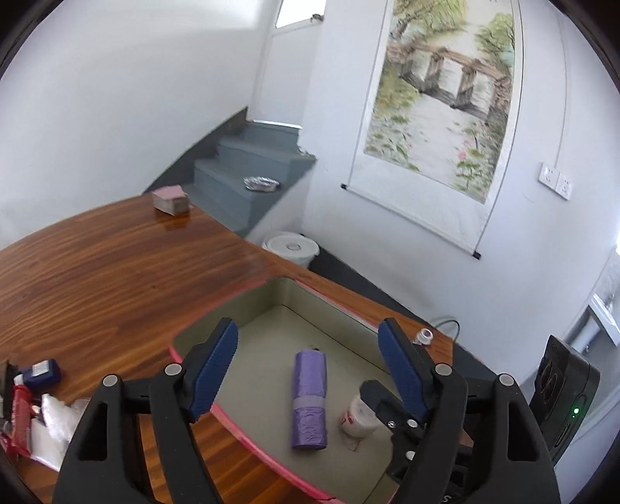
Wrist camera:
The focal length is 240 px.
I wonder if the spot at (340, 114) is further away from the camera than the wooden table at (116, 279). Return a boolean.
True
I wonder if the spot at (465, 228) is further away from the camera than the pink-rimmed box at (236, 428). Return a boolean.
True
I wonder if the spot at (418, 145) is further away from the camera than the spot at (192, 140). Return a boolean.
False
I wonder if the spot at (185, 294) is further away from the camera than the spot at (300, 80). Return a boolean.
False
Guess how far the spot at (186, 132) is from the lens. Roughly is fine.
Roughly 1499 mm
